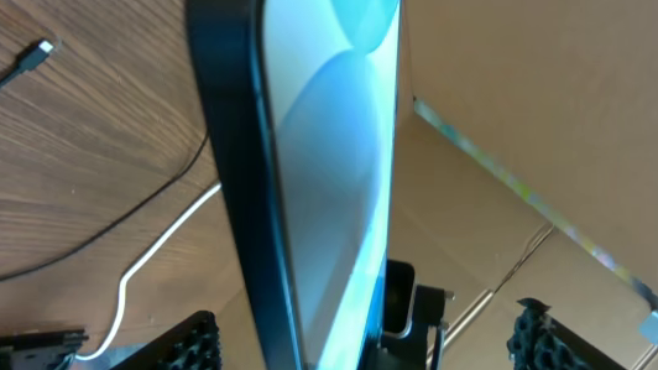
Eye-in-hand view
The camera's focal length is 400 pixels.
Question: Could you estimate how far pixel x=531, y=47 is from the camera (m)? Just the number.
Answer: 0.523

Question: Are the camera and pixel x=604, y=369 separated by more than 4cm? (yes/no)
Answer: yes

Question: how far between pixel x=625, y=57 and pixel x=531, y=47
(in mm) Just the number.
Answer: 127

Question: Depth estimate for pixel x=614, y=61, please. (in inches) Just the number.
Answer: 17.0

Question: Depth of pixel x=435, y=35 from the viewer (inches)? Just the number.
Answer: 27.0

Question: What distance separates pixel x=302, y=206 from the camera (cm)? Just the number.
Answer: 5.4

